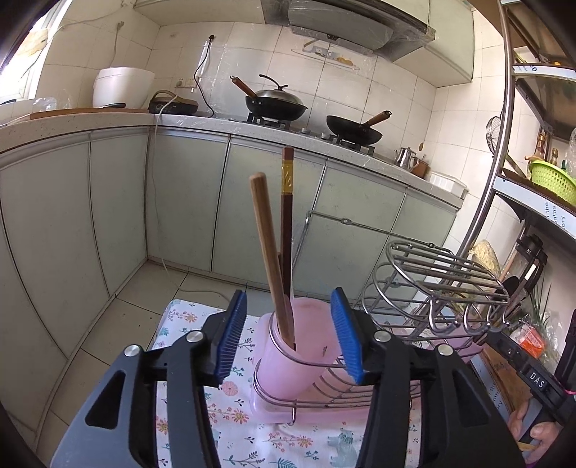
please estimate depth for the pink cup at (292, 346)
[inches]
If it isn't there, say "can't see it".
5.7
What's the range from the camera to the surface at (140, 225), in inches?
34.9
